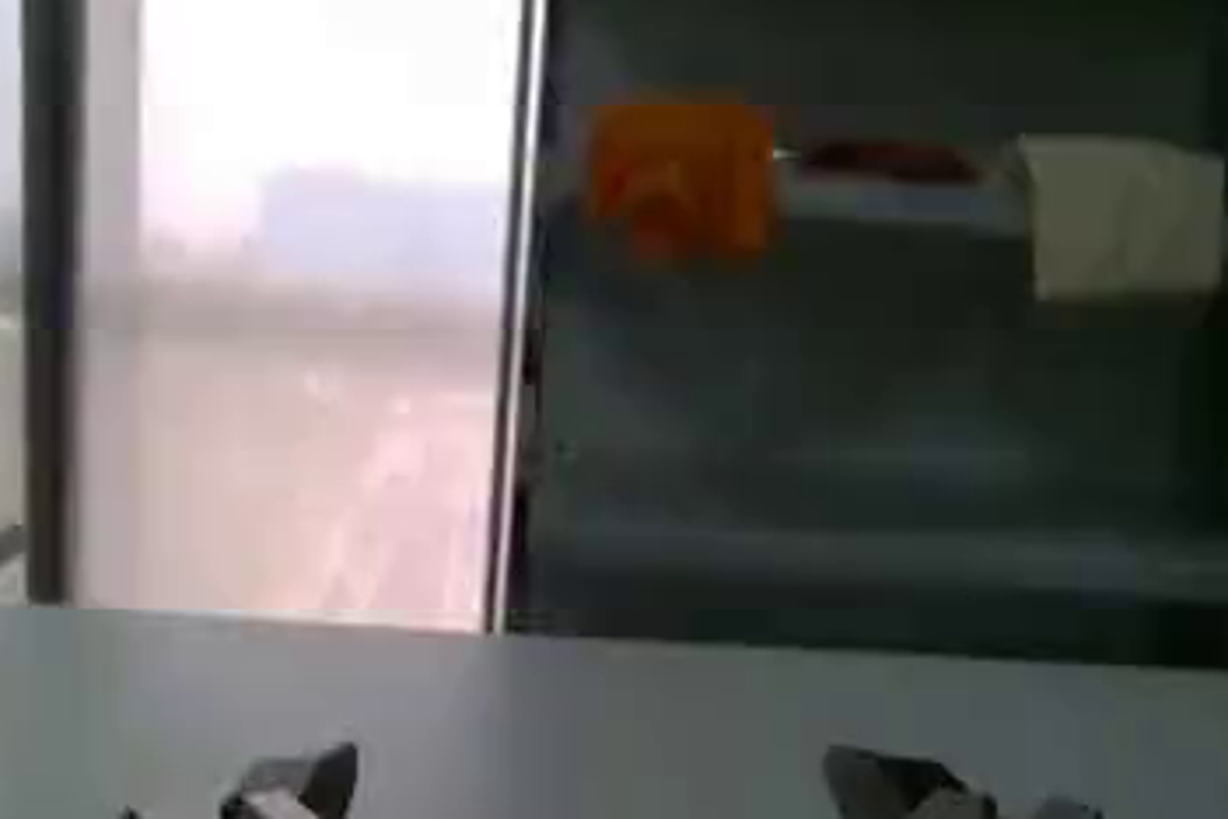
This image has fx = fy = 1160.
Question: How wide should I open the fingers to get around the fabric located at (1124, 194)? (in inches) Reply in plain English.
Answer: 7.7 in or so.

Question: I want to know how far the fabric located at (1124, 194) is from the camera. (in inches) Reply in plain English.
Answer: About 44.9 in from the camera.

